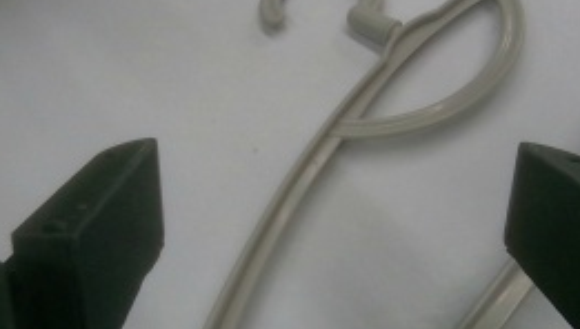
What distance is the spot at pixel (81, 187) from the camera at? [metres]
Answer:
About 0.079 m from the camera.
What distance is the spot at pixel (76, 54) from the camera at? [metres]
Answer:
About 0.265 m from the camera.
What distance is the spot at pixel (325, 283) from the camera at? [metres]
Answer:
About 0.180 m from the camera.
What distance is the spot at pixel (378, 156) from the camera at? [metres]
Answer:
About 0.202 m from the camera.
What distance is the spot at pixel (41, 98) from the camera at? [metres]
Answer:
About 0.252 m from the camera.
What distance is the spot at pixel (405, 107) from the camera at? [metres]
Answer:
About 0.211 m from the camera.
